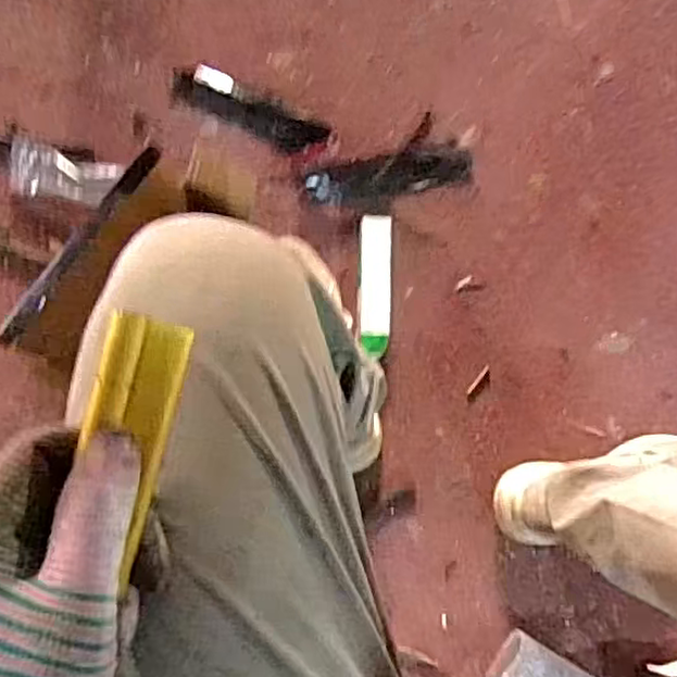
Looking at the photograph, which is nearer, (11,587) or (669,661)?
(11,587)

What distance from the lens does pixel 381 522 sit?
0.868 meters

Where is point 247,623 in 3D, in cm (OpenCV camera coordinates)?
(-3.8, 11.8, 30.2)

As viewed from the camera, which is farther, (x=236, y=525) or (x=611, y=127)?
(x=611, y=127)

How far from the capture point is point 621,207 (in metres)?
0.949

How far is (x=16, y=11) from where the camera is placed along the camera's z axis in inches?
36.77

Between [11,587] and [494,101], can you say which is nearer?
[11,587]

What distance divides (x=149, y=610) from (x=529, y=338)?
713 millimetres

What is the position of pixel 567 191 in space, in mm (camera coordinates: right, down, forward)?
(306, -196, 945)

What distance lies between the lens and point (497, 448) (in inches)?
35.23

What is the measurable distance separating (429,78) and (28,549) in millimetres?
857

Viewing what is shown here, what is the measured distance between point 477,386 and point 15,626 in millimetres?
719

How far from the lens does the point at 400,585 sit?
34.07 inches

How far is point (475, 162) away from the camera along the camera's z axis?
945 millimetres

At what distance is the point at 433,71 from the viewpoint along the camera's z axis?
3.159 ft

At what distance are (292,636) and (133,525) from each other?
91 millimetres

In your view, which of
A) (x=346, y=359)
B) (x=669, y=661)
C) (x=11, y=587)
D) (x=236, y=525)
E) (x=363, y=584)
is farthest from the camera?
(x=669, y=661)

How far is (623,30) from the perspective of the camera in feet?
3.260

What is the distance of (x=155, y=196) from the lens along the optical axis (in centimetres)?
83.1

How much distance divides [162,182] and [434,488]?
49.1 centimetres

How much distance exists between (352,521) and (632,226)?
74.6 centimetres

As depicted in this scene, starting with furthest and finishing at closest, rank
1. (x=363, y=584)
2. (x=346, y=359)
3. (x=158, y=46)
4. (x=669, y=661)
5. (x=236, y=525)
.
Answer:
(x=158, y=46), (x=669, y=661), (x=346, y=359), (x=363, y=584), (x=236, y=525)

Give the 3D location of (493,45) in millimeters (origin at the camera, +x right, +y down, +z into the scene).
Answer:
(215, -406, 976)
